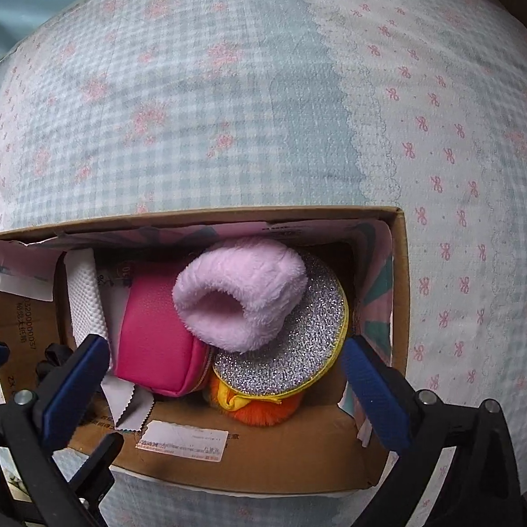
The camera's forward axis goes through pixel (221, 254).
Operator: Determine the 3D coordinates of the fluffy pink scrunchie in the camera frame, defined as x right, y up, z backward, and express them in millimeters.
Robot: [6, -16, -131]
